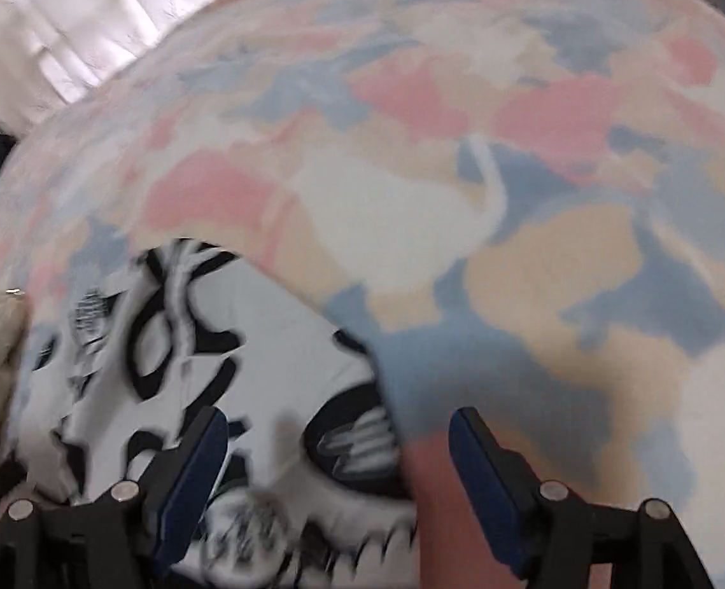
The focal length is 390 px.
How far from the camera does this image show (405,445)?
0.472ft

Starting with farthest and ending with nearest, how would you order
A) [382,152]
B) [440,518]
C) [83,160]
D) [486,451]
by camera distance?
[83,160] > [382,152] > [440,518] > [486,451]

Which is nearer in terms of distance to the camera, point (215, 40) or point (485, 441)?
point (485, 441)

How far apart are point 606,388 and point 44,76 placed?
1.33 m

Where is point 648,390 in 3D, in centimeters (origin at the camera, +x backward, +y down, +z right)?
(-12.2, 3.7, 11.6)

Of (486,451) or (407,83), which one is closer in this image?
(486,451)

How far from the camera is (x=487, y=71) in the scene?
0.767 feet

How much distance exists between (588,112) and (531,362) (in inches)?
6.47

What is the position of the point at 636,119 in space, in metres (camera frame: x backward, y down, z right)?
(-0.180, -0.109, 0.171)

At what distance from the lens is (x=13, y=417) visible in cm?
21.8

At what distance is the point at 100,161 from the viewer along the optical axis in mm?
365

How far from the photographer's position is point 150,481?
0.228ft

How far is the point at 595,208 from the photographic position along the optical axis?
0.17 metres

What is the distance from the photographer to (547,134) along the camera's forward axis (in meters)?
0.19

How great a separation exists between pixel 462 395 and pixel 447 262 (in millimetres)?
61

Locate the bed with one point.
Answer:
(559,189)

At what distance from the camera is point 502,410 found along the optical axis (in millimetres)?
139

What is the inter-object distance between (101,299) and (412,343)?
0.21 metres

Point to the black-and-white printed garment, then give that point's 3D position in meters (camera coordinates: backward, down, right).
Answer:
[235,380], at (-0.176, 0.041, -0.060)
